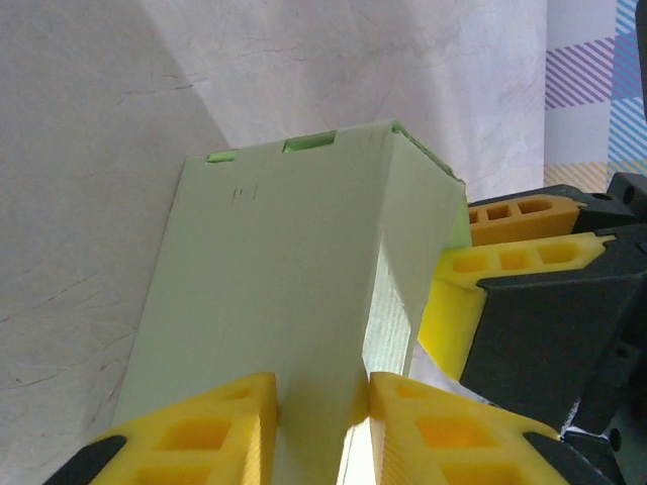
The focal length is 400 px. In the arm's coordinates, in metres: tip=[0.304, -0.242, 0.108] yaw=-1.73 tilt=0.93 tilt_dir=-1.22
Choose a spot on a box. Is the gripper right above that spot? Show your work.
Box: at (273, 274)
Spot straight below the gripper: (321, 393)
Gap right in the picture ≈ 0.003 m
Gap up in the picture ≈ 0.027 m
Picture right, in the arm's axes = (cos(yaw), sin(yaw)) = (cos(-1.73), sin(-1.73)) = (-0.159, -0.987)
Picture up, in the arm's axes = (-sin(yaw), cos(yaw)) = (0.987, -0.159)
Move = gap right * picture right + gap up * picture up = 0.003 * (-0.159, -0.987) + 0.027 * (0.987, -0.159) = (0.026, -0.007) m
Goal = tip + move = (0.304, -0.242) + (0.026, -0.007) = (0.330, -0.249) m
Distance to move = sqrt(0.026^2 + (-0.007)^2) = 0.027 m
Lined up (within 0.02 m)? 0.027 >= 0.02, so no
